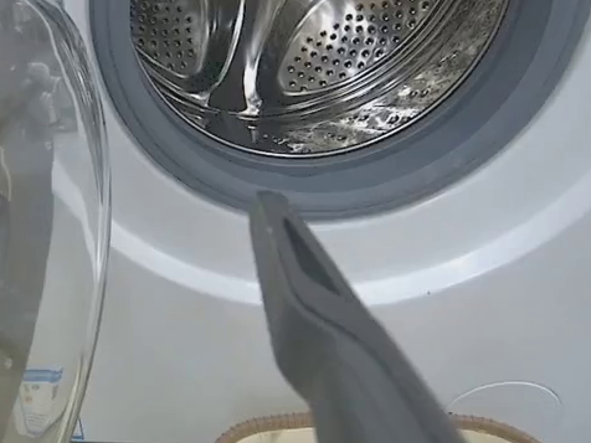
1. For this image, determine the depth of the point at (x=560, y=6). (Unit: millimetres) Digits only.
440
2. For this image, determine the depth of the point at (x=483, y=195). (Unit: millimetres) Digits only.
525
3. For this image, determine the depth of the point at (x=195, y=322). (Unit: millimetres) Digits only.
548
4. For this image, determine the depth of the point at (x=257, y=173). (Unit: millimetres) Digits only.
509
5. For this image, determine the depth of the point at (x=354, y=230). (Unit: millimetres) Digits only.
530
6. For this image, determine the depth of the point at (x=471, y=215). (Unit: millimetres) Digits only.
533
